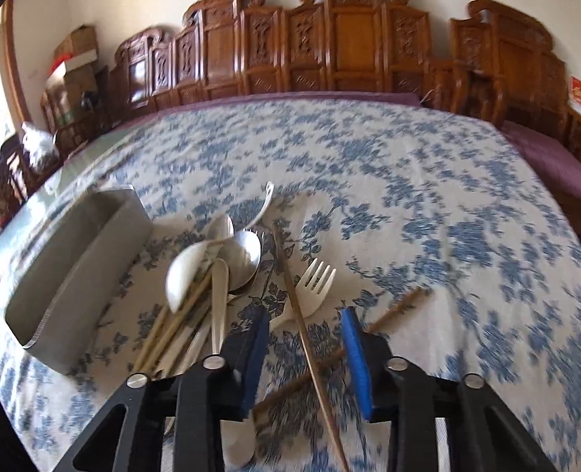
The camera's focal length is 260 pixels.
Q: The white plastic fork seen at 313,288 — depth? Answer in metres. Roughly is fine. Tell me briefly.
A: The depth of the white plastic fork seen at 313,288 is 0.19 m.
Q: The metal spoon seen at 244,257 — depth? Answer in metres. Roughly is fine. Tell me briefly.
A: The depth of the metal spoon seen at 244,257 is 0.21 m.
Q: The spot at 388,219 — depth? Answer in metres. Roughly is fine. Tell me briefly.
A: The depth of the spot at 388,219 is 0.24 m.
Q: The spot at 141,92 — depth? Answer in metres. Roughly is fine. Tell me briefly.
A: The depth of the spot at 141,92 is 1.38 m.
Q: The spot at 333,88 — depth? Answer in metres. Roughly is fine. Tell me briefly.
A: The depth of the spot at 333,88 is 1.08 m.
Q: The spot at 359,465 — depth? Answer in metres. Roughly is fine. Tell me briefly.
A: The depth of the spot at 359,465 is 0.10 m.
